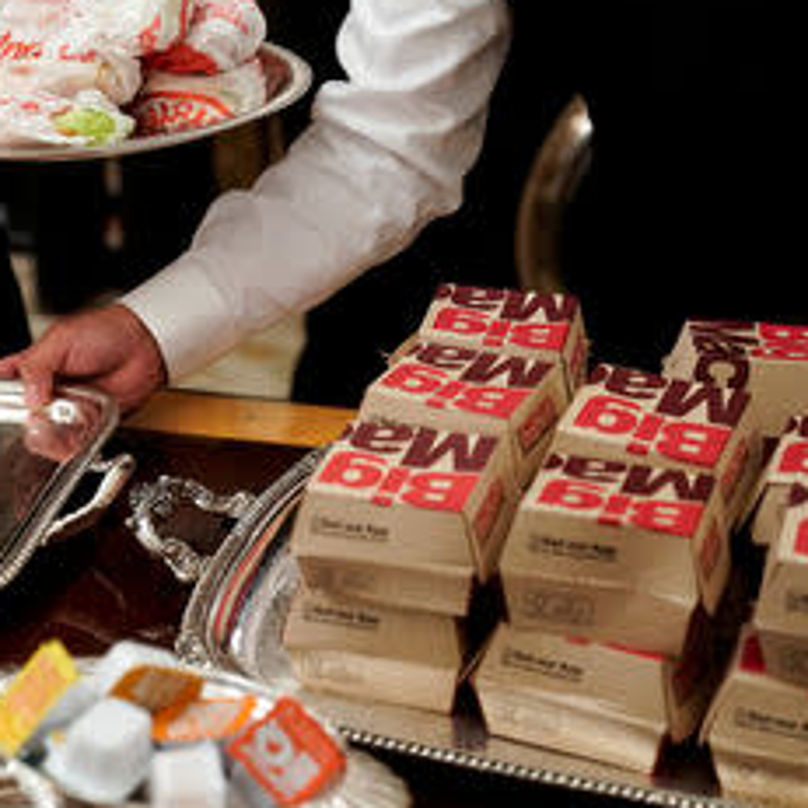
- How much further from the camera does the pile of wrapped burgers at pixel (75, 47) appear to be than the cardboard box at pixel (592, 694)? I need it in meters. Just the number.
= 0.24
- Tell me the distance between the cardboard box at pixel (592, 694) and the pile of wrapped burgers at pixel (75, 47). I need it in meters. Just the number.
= 0.54
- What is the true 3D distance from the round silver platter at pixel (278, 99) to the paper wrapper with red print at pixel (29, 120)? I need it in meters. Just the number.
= 0.18
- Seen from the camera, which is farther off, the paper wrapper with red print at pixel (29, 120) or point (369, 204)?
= point (369, 204)
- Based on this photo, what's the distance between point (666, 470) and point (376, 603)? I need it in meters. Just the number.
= 0.18
